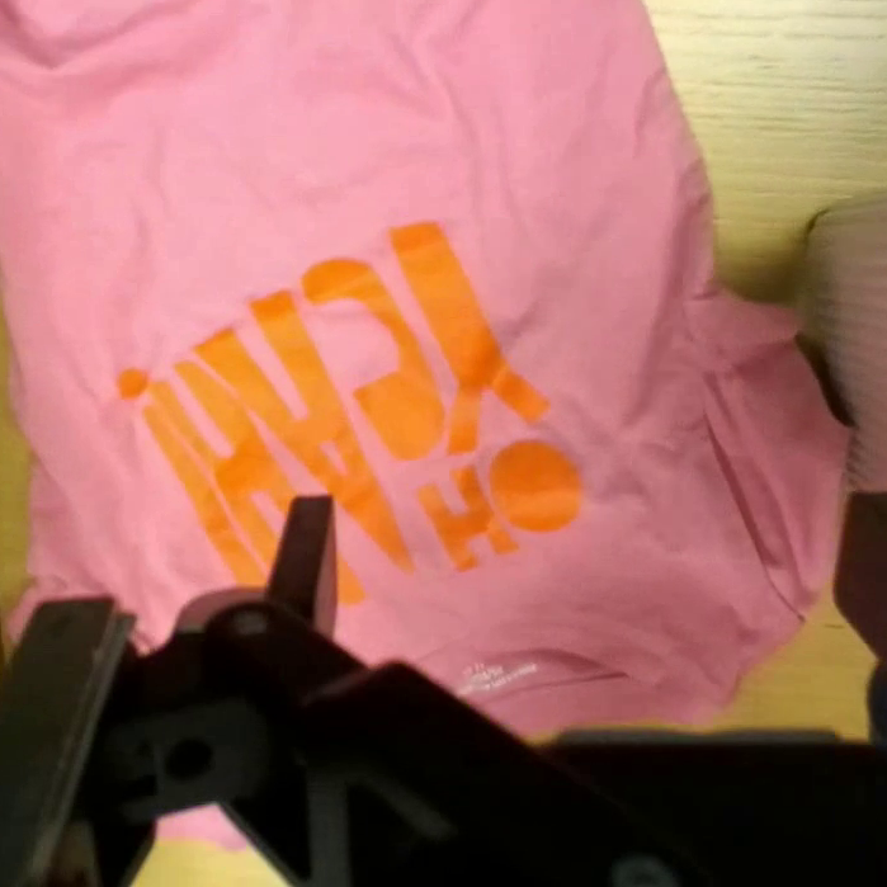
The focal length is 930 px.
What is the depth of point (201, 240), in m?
0.35
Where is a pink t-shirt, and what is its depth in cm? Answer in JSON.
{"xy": [347, 193], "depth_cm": 34.8}
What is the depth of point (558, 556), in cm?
36.6
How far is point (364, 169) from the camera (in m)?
0.35
